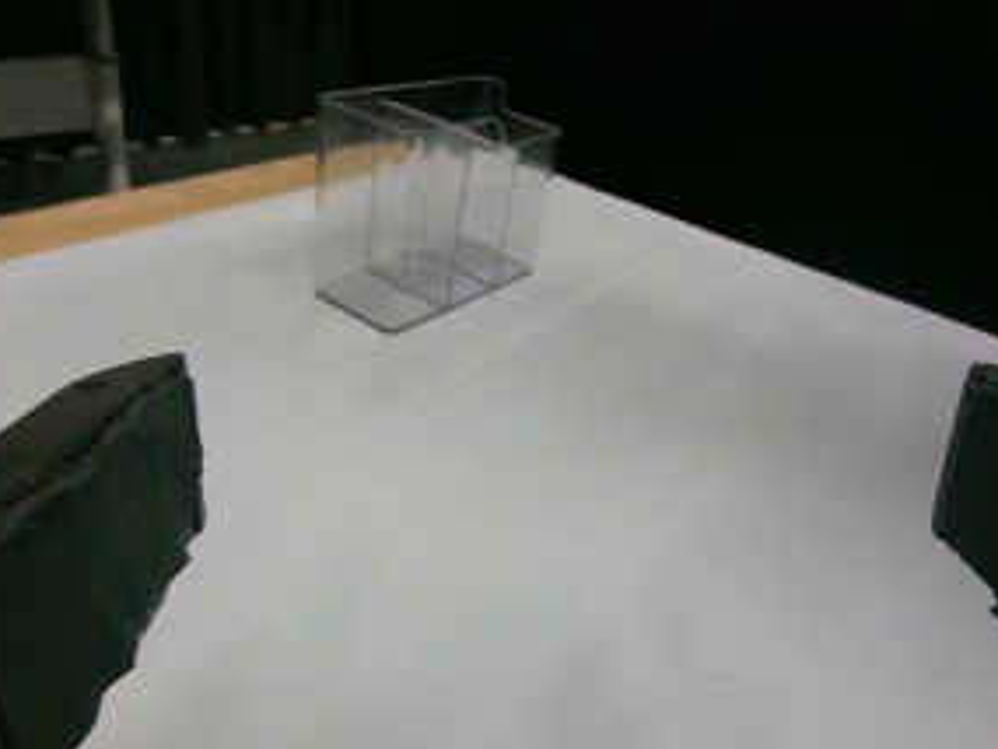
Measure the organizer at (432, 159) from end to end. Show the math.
Actual size ≈ 12.7 cm
Opposite edges: (437, 82), (437, 313)
Size in pixels = 313 - 82 = 231 px
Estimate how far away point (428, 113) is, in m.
0.408
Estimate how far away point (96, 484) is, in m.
0.068
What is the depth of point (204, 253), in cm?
42.0
